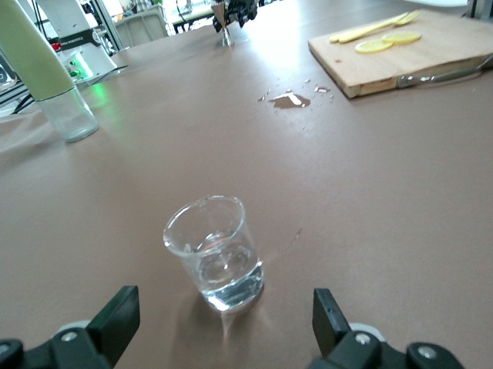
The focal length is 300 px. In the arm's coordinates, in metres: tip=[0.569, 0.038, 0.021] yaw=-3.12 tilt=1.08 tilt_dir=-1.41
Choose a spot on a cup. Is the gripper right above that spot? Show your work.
Cup: at (216, 254)
Going straight down, the gripper lands at: (242, 320)
Error right in the image ~ 0.000 m
Error up in the image ~ 0.010 m
Image right, in the arm's axes = (cos(yaw), sin(yaw)) = (cos(-3.12), sin(-3.12)) = (-1.000, -0.022)
Image up, in the arm's axes = (-sin(yaw), cos(yaw)) = (0.022, -1.000)
Move = error right * image right + error up * image up = 0.000 * (-1.000, -0.022) + 0.010 * (0.022, -1.000) = (0.000, -0.010) m
Target = tip + move = (0.569, 0.038) + (0.000, -0.010) = (0.569, 0.028) m
Distance to move = sqrt(0.000**2 + (-0.010)**2) = 0.010 m
Lined up (within 0.02 m)? 0.010 < 0.02, so yes
